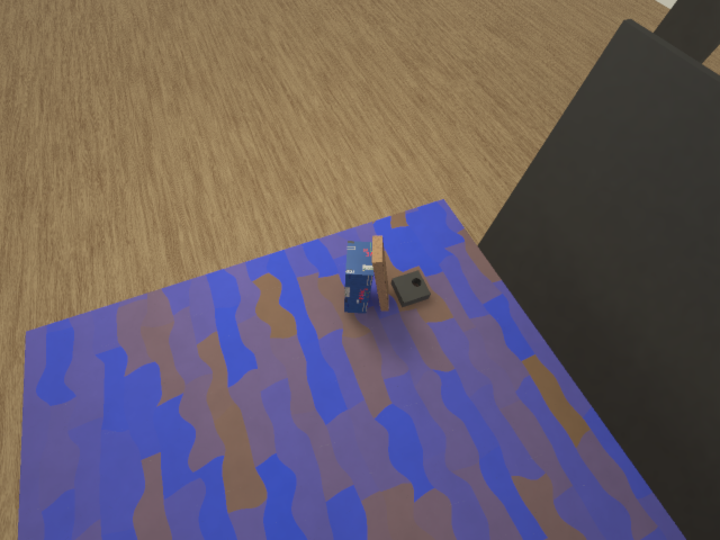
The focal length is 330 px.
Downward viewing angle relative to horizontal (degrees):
60
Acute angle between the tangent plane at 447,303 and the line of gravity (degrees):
90
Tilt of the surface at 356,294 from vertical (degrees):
0
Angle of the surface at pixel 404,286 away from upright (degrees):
89
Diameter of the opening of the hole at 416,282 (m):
0.02
